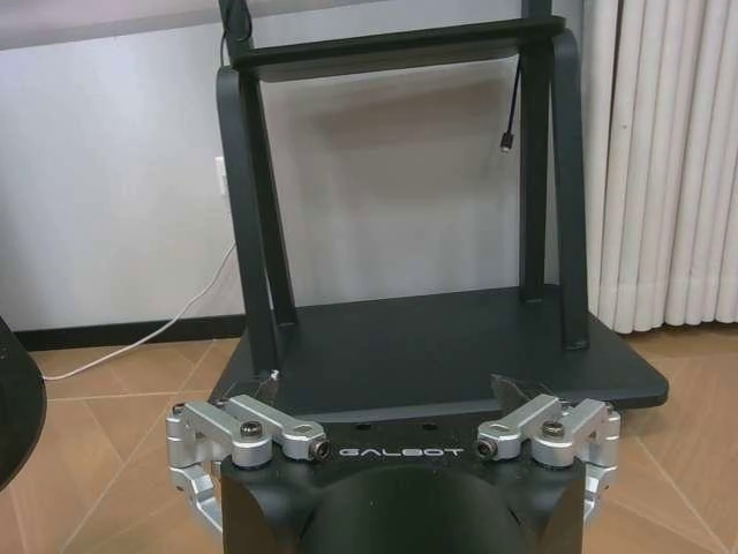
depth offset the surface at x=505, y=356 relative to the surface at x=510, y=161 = -0.20 m
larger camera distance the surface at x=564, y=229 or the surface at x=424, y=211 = the surface at x=424, y=211
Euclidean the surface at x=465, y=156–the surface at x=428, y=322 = 0.36 m
